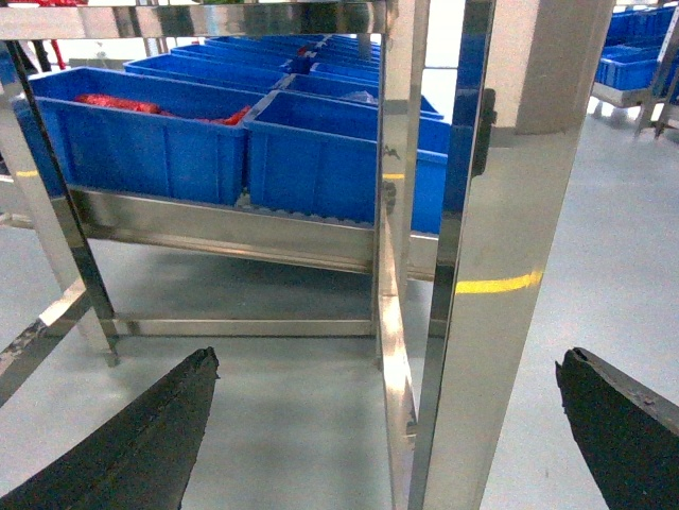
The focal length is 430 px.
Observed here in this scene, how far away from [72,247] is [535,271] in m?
0.81

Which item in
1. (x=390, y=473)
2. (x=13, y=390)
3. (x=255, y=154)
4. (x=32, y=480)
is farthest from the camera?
(x=255, y=154)

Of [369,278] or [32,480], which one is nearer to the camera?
[32,480]

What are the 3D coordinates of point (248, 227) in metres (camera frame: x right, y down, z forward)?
(-0.198, -0.072, 0.844)

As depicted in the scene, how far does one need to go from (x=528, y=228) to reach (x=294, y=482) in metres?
0.64

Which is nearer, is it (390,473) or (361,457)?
(390,473)

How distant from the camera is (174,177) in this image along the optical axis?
2.758 feet

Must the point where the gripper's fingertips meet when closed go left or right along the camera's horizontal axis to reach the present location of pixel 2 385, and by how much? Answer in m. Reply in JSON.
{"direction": "left", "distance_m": 0.506}

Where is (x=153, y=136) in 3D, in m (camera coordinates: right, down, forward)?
(-0.367, -0.240, 0.793)

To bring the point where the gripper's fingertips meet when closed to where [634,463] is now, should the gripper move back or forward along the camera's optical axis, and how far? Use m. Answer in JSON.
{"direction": "back", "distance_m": 0.025}

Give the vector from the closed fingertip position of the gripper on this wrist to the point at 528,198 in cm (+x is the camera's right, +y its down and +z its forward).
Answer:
(6.4, -4.9, 7.0)

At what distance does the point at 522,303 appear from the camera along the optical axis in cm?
19.6

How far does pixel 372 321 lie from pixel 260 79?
37.08 inches

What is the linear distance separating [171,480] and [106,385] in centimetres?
90.0

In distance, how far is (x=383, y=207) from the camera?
711mm

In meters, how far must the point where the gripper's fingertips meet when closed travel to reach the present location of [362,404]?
0.75

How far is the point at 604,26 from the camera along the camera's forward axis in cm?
14.4

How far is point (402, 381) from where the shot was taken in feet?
1.99

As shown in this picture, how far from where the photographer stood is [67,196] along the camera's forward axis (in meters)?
0.74

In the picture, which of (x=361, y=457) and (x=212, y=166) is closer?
(x=361, y=457)

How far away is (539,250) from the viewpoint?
18.2cm

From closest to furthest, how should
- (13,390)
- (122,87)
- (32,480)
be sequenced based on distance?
(32,480)
(13,390)
(122,87)

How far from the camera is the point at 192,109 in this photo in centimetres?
107.5

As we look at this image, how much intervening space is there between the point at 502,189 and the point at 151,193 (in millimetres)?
840

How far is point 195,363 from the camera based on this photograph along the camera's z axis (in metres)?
0.09

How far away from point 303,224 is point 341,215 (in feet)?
0.30

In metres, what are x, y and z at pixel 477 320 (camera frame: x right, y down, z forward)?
(0.062, 0.027, 0.202)
